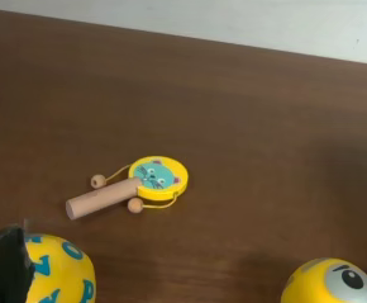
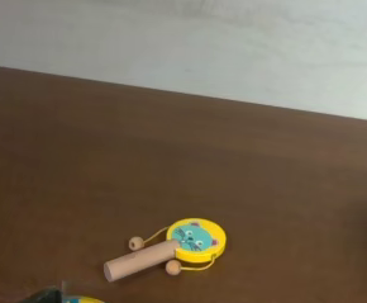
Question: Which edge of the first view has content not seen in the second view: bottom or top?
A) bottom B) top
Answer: A

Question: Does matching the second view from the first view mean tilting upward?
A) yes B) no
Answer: A

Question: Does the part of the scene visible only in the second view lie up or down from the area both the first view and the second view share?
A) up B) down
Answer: A

